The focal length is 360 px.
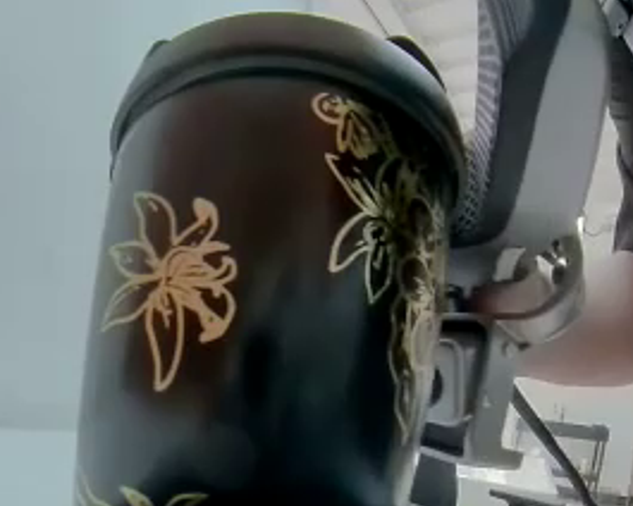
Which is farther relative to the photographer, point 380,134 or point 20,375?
point 20,375

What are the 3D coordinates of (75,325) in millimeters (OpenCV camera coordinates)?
(-374, 99, 473)

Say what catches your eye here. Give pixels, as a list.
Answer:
- travel cup (249,392)

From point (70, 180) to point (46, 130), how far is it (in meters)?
0.093

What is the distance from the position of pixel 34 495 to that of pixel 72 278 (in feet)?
1.152

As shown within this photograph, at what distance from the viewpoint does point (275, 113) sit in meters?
0.082

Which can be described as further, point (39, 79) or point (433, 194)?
point (39, 79)

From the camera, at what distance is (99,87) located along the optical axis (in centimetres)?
58.1

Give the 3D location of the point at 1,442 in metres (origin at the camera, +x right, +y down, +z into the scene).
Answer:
(-0.377, 0.215, 0.284)

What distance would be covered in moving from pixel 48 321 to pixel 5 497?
299 millimetres

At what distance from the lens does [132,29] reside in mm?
664

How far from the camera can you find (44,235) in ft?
1.504

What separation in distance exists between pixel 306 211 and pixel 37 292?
21.27 inches

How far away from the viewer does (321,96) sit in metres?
0.086

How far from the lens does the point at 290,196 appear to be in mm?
77

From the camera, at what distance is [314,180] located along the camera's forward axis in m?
0.080

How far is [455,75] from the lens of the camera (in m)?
2.442

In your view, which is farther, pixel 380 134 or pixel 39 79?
pixel 39 79
